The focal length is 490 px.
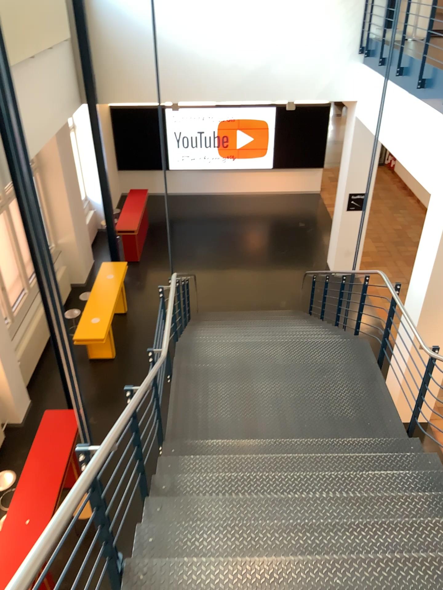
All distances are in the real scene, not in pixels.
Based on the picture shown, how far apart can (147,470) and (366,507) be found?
1.46m

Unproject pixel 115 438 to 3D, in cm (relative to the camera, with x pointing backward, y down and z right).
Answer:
(-195, 59, -42)

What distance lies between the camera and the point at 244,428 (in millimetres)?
4328

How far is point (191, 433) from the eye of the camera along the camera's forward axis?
4.27m

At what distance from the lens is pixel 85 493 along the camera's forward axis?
6.18 feet

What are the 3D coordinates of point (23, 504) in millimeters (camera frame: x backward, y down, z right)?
(-1550, 680, -621)

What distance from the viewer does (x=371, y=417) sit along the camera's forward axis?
4504 mm

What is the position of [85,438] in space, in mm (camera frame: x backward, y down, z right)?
(-2059, 624, -565)

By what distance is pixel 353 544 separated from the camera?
2635 mm

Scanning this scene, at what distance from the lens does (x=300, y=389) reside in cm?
493

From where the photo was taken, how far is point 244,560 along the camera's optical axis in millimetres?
2490

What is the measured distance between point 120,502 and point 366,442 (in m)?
2.35

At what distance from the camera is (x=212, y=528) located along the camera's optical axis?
9.21ft

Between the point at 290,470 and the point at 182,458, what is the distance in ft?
2.73

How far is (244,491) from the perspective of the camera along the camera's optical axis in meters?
3.28
